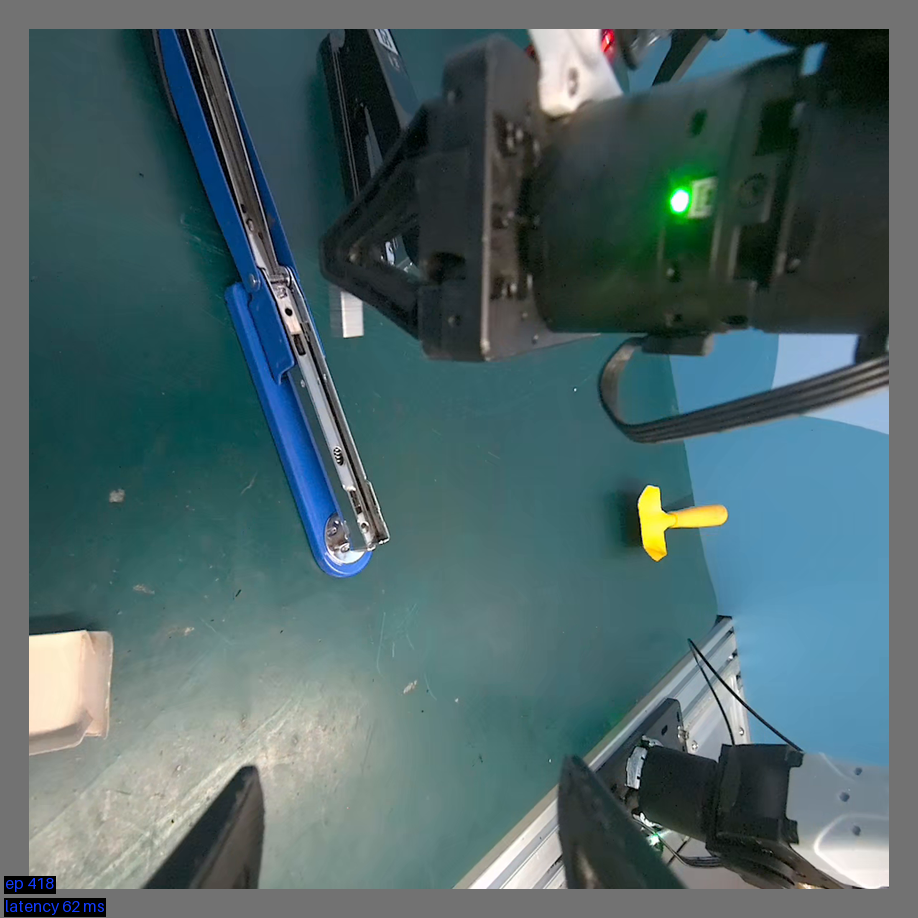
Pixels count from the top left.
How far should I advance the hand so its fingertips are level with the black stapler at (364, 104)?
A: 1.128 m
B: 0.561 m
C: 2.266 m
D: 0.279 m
D
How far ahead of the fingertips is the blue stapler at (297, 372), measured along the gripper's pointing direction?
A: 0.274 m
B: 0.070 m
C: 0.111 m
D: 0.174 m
D
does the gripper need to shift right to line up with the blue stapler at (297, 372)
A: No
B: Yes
A
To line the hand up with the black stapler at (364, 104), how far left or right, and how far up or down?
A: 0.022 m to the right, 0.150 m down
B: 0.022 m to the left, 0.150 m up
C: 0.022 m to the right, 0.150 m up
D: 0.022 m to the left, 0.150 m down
B
